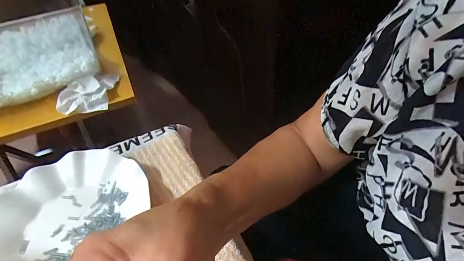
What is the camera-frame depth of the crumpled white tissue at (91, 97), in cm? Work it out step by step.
Edges: (56, 110), (119, 76)
Physical span across the line of sight ≈ 13.2 cm
Span in the image = √((119 − 56)² + (110 − 76)²) = 72 px
Focal length ≈ 260 px
Distance from the camera = focal length × physical span / span in the image = 260 × 13.2 / 72 = 47.7 cm
